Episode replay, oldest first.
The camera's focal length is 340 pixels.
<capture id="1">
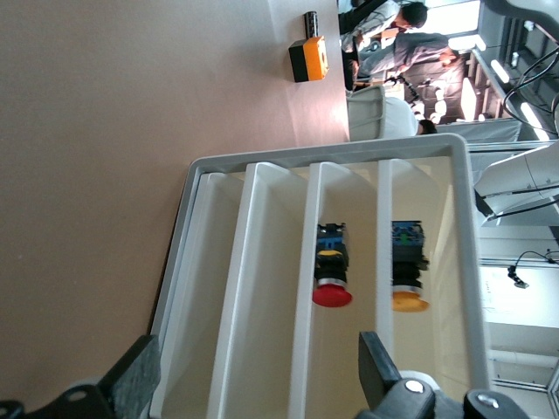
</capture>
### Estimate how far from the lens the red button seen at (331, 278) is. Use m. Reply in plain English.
Around 0.313 m.

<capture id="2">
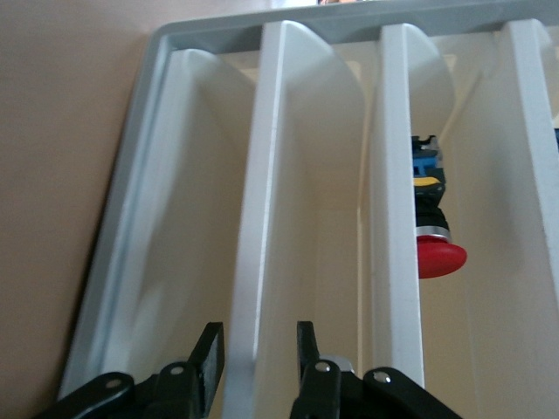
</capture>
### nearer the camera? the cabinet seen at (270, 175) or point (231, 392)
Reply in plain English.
Point (231, 392) is closer to the camera.

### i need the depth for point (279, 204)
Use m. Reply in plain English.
Roughly 0.185 m.

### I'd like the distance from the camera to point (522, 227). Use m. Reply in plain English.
The camera is 0.157 m from point (522, 227).

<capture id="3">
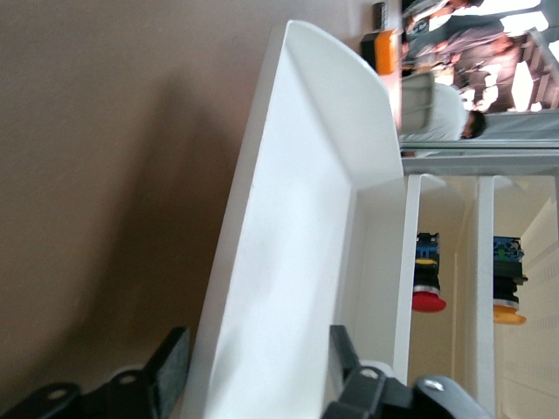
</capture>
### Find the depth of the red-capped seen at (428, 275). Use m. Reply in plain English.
Roughly 0.337 m.

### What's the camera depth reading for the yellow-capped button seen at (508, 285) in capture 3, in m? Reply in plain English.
I'd say 0.310 m.

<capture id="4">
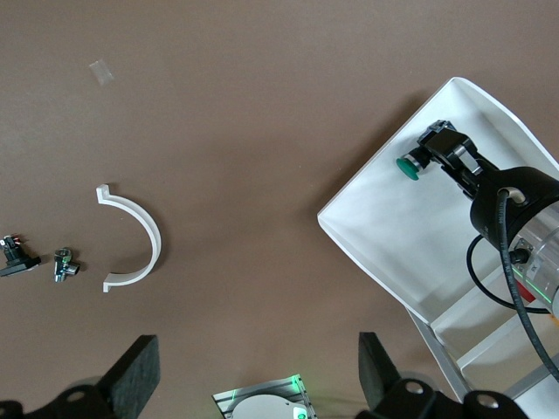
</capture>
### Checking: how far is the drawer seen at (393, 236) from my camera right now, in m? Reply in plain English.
Around 0.504 m.

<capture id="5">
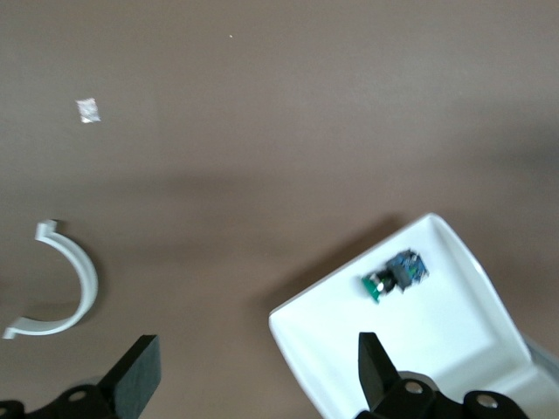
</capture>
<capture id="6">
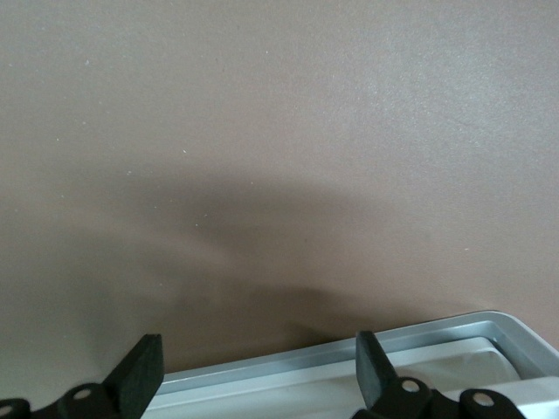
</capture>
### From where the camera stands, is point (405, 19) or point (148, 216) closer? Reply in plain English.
It's point (405, 19).

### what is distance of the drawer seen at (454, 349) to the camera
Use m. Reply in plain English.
Looks like 0.181 m.

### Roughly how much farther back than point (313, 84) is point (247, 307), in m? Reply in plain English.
Close to 0.034 m.

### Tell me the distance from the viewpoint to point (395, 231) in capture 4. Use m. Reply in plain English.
It's roughly 0.501 m from the lens.

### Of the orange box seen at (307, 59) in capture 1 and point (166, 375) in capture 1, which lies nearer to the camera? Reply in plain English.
Point (166, 375) in capture 1 is closer to the camera.

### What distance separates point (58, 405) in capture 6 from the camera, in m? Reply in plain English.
0.101 m, roughly.

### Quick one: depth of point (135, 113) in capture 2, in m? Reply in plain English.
0.201 m.

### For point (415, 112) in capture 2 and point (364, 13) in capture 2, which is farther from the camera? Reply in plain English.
Farther: point (415, 112) in capture 2

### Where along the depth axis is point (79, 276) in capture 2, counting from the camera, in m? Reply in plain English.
0.168 m.

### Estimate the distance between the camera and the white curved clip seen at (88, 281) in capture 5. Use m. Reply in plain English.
0.491 m from the camera.

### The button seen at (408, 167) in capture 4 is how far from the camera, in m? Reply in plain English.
Close to 0.436 m.

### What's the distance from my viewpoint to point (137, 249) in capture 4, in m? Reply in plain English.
Estimated at 0.582 m.

